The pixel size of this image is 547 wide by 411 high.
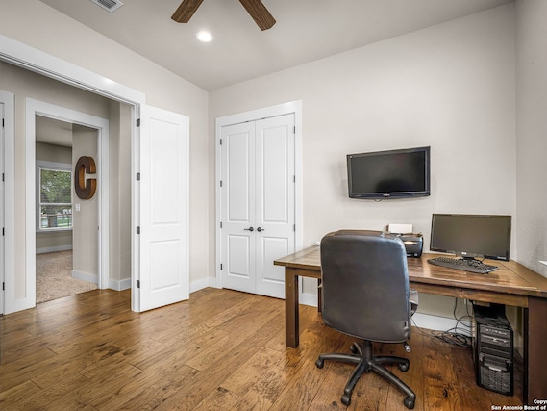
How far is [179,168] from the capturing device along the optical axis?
134 inches

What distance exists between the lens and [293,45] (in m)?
2.90

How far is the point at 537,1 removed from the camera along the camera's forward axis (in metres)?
1.91

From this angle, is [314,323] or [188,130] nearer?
[314,323]

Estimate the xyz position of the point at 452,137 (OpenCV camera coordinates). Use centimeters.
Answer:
(169, -65, 254)

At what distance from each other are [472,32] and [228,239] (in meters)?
3.54

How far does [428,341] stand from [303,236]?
1.59m

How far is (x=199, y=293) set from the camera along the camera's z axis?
370 cm

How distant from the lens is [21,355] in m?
2.05

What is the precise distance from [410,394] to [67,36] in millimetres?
3919

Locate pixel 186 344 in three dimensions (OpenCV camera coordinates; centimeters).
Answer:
(-78, 122, 229)

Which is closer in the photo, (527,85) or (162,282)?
(527,85)

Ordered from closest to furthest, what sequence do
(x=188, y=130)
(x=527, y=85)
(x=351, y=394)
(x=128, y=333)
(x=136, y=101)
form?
1. (x=351, y=394)
2. (x=527, y=85)
3. (x=128, y=333)
4. (x=136, y=101)
5. (x=188, y=130)

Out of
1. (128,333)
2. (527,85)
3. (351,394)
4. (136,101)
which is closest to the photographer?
(351,394)

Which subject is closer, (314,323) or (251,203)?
(314,323)

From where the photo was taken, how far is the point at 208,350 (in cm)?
219

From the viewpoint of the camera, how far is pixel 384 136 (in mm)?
2826

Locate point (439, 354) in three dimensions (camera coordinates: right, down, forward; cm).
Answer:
(135, 122, 217)

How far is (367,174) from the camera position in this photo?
2759mm

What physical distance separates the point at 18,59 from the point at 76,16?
69cm

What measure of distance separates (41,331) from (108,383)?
4.31 ft

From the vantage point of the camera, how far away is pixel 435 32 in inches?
103

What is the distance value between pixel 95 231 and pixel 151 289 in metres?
1.73
